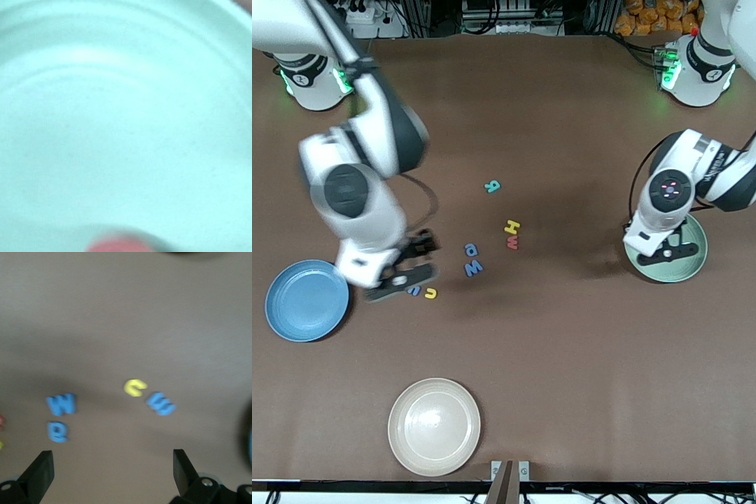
Of the spot at pixel (153, 188) and the spot at pixel (232, 37), nearest the camera position is the spot at pixel (232, 37).
The scene depth at the spot at pixel (132, 171) is 17 centimeters.
Measured from the camera, the spot at pixel (188, 31) is 15 centimeters away.
Between the spot at pixel (59, 234) and the spot at pixel (178, 109), the more distant from the lens is the spot at pixel (59, 234).
The z-distance from the camera to the spot at pixel (144, 238) is 17 centimeters.
The spot at pixel (153, 188) lies at a distance from the spot at pixel (188, 31) of about 6 centimeters.
distance from the spot at pixel (144, 238) to the spot at pixel (178, 109) is roughly 6 centimeters
